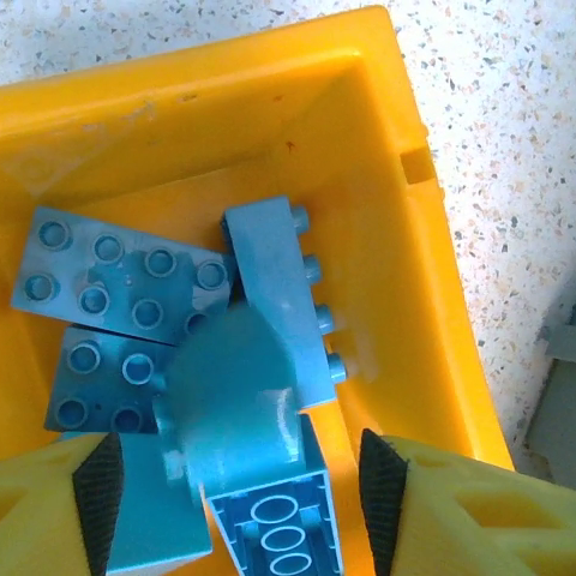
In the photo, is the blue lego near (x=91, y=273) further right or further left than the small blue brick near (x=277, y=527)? Left
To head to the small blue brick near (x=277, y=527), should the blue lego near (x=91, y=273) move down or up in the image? Down
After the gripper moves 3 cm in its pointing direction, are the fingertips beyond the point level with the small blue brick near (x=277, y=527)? Yes
